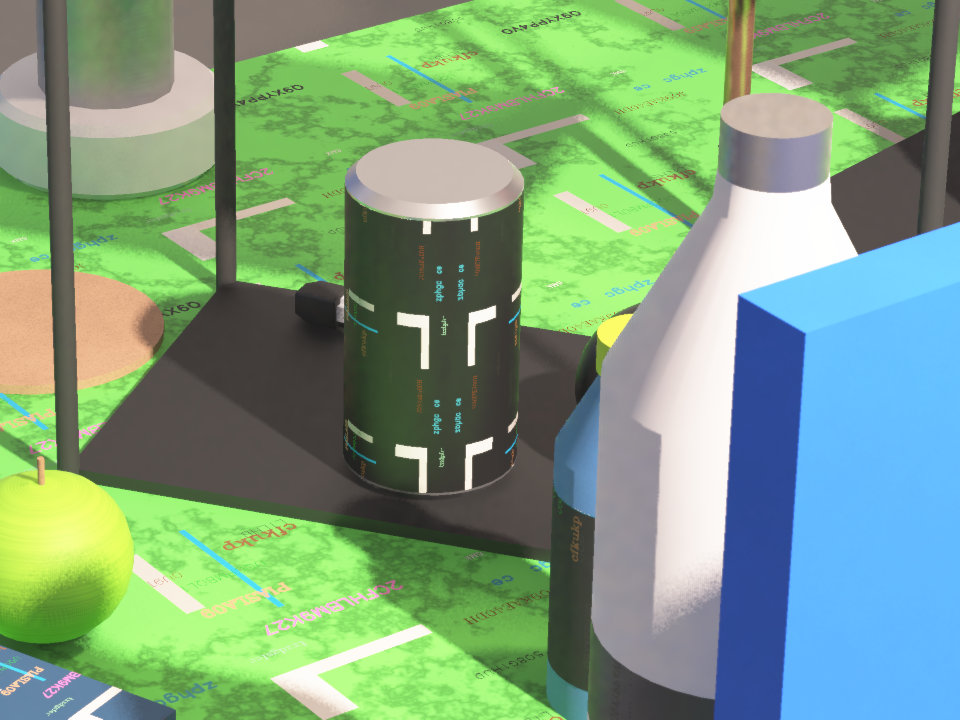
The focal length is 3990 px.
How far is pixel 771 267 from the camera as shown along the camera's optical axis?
3.468 feet

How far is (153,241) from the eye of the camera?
170.2cm

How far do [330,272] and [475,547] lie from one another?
23.9 centimetres

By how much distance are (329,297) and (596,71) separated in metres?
0.307

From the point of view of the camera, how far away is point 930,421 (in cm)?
78.3

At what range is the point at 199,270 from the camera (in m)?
1.677

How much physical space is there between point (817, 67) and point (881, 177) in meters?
0.147

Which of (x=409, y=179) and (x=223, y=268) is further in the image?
(x=223, y=268)

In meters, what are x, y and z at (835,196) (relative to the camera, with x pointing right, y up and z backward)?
(0.154, 0.071, -1.733)

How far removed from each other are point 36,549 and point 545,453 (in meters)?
0.238

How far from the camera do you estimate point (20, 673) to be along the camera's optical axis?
51.97 inches

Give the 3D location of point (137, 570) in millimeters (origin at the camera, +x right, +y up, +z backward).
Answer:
(-125, -77, -1455)

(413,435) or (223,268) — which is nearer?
(413,435)

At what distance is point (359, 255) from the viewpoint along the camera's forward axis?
1460 millimetres

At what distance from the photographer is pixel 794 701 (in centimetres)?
79.1

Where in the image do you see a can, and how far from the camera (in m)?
[432, 317], 1.456 m

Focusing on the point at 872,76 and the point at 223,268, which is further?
the point at 872,76

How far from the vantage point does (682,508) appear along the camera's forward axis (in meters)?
1.071
